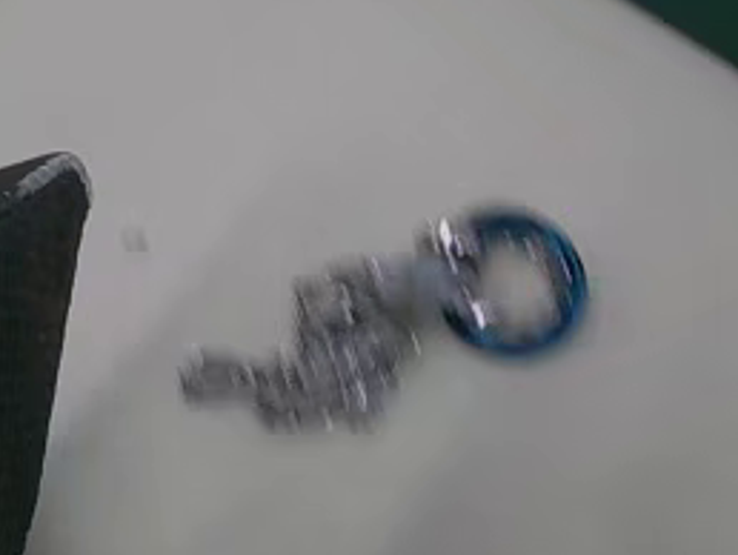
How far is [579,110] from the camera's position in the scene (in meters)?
0.18

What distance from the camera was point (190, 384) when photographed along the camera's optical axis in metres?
0.16

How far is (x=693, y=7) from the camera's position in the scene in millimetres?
186

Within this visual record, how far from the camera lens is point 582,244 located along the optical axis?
6.63 inches

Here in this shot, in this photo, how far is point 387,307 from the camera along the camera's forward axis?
16.1 centimetres

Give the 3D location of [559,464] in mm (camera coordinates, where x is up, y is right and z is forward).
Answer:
(-24, 25, 151)

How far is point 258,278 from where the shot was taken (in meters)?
0.17

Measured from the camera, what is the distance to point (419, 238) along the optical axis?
165mm

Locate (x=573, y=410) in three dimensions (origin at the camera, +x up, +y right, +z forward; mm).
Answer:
(-18, 27, 154)

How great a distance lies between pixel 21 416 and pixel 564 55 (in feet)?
0.42

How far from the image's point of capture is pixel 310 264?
16.8cm

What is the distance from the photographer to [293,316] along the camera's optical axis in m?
0.16

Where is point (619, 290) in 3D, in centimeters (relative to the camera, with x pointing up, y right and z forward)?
(-0.2, 3.6, 16.4)

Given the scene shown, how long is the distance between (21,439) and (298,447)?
0.07 m
